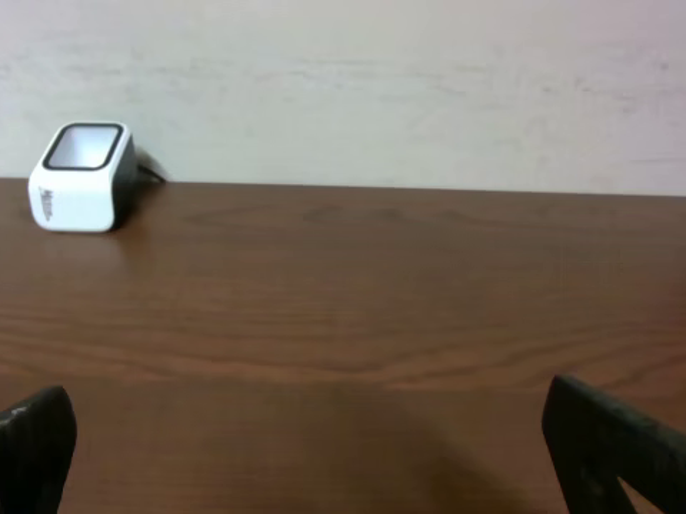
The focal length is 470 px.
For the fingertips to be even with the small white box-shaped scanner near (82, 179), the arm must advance 38.2 centimetres.
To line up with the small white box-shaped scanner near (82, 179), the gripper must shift left.
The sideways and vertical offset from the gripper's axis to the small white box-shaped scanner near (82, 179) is 22.1 centimetres to the left and 5.2 centimetres down.
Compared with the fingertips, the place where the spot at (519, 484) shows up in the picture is lower.
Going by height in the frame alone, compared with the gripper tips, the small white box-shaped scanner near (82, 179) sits higher.
